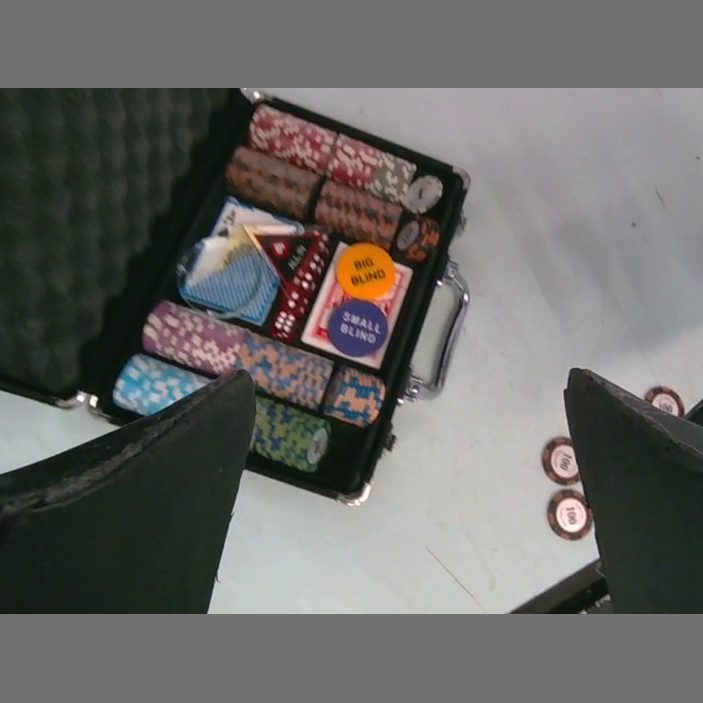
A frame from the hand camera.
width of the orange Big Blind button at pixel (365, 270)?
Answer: ~5.0 cm.
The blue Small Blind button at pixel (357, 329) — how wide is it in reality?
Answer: ~4.7 cm.
